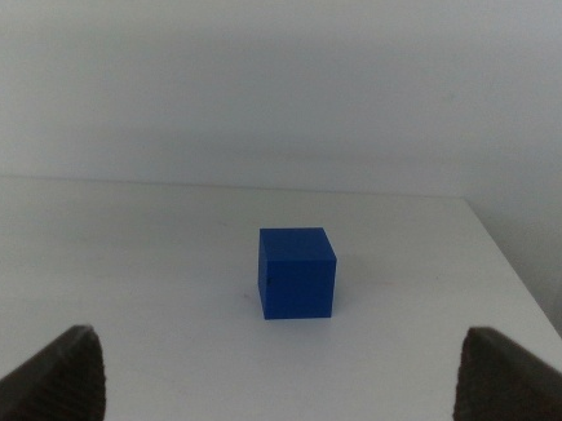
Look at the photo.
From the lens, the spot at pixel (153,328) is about 41.3 cm away.
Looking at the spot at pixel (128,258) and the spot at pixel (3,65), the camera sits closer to the spot at pixel (128,258).
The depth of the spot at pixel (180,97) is 62.7 cm.
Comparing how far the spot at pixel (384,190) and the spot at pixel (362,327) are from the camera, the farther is the spot at pixel (384,190).
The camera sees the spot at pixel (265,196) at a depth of 65.2 cm.
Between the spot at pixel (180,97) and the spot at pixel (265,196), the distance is 14.3 cm.
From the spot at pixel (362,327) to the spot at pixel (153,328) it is 15.2 cm.
